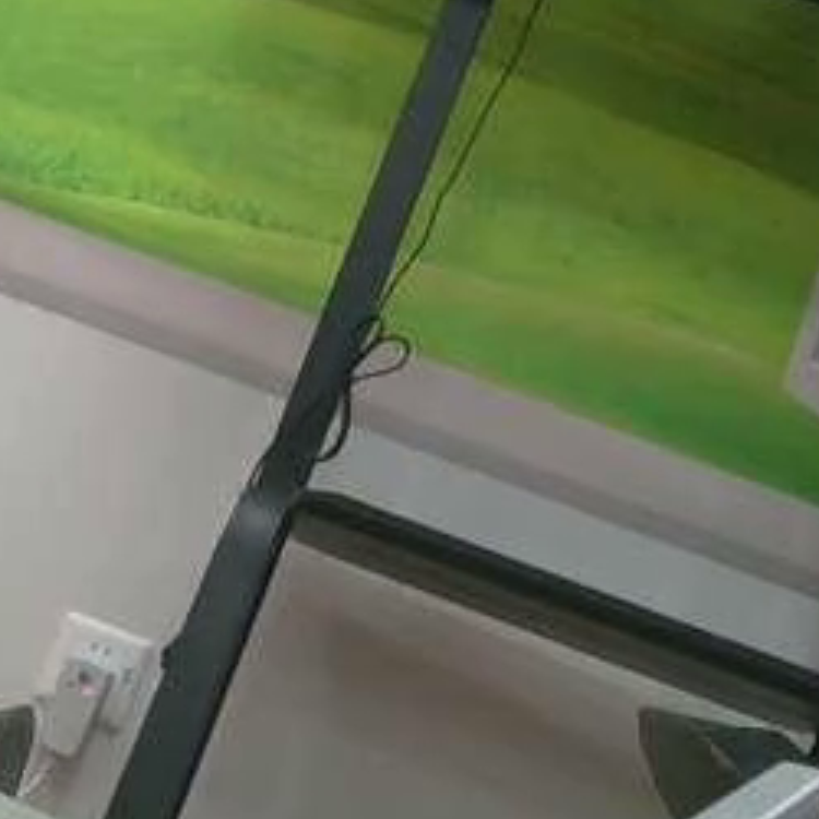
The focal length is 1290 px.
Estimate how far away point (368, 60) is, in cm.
126.5
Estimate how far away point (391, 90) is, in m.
1.261
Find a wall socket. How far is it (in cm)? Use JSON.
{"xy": [99, 666], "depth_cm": 114.5}
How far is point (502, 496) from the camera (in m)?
1.204
